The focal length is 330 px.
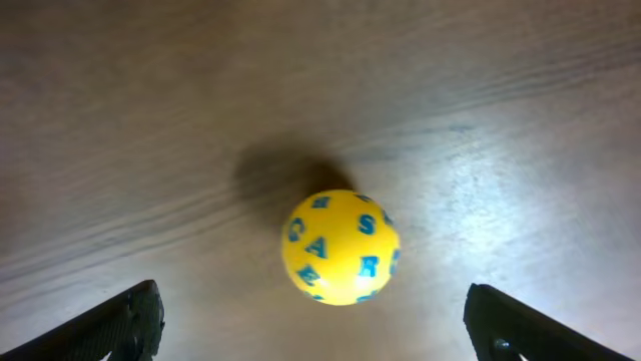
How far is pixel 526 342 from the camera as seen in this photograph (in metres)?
0.070

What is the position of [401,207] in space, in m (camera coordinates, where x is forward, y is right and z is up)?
(0.222, 0.057, -0.019)

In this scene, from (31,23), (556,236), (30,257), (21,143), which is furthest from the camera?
(556,236)

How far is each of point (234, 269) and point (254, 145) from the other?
93 mm

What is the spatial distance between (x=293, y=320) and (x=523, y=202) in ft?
0.630

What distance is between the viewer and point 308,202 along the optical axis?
17.8 cm

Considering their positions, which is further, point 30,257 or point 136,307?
point 30,257

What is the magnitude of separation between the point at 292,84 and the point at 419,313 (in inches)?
8.13

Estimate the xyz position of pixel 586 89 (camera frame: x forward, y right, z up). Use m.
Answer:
(0.200, 0.167, 0.056)

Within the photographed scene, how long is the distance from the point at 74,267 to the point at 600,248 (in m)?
0.390

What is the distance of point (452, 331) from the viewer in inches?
10.93

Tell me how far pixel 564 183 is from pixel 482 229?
0.064m

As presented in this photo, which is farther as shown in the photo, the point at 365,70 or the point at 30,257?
the point at 30,257

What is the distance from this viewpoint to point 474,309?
9.2cm

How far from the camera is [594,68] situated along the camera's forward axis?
0.194 metres

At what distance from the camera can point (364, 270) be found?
0.161m

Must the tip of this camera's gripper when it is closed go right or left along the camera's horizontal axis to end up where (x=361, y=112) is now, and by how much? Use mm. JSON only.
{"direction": "right", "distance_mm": 26}

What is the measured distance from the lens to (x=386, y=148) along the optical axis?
203 mm

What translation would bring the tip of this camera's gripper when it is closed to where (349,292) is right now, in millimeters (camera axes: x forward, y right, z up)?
(69, 16, -22)

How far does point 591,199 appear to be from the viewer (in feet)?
0.769

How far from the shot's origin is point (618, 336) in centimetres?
30.1

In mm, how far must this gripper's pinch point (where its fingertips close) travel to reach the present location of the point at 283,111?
121

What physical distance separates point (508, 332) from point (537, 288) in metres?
0.240

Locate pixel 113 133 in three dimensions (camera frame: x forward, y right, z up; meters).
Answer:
(0.184, -0.117, 0.026)

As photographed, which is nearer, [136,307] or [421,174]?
[136,307]

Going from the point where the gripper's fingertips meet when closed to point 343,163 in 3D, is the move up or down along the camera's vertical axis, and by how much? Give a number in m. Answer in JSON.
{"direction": "up", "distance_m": 0.044}

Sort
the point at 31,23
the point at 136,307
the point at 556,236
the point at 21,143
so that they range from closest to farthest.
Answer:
1. the point at 136,307
2. the point at 31,23
3. the point at 21,143
4. the point at 556,236
